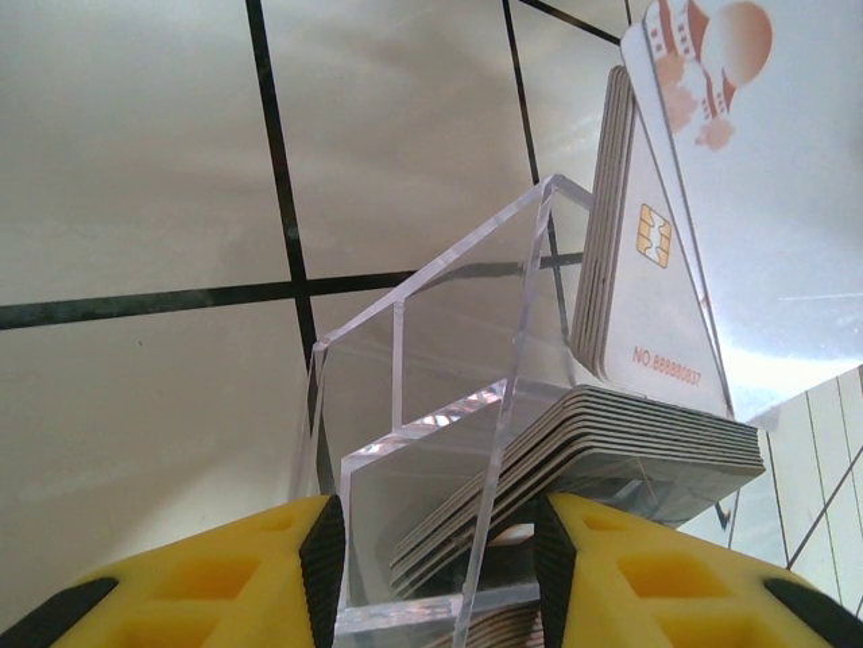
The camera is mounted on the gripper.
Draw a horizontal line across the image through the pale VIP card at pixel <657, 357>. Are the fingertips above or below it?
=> Below
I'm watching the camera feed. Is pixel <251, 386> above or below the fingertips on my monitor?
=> Above
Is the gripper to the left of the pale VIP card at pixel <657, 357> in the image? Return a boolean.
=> True
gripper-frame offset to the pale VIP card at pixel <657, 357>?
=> Right: 38 mm, up: 26 mm, forward: 12 mm
